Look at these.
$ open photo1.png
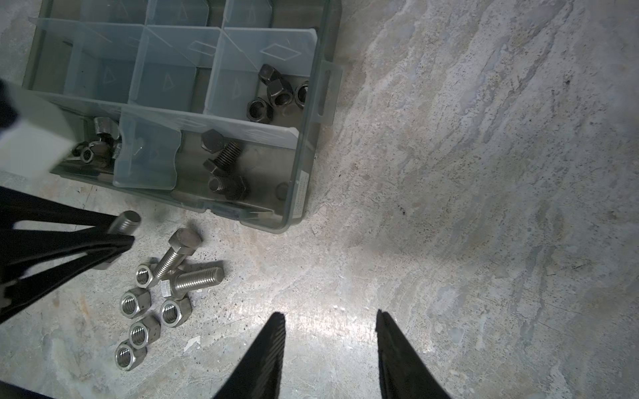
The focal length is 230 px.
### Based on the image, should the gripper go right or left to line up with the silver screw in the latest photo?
left

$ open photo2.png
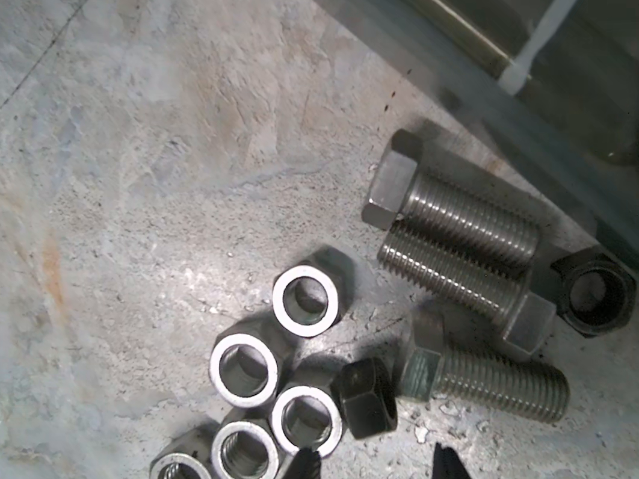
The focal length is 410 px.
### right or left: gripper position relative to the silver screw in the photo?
left

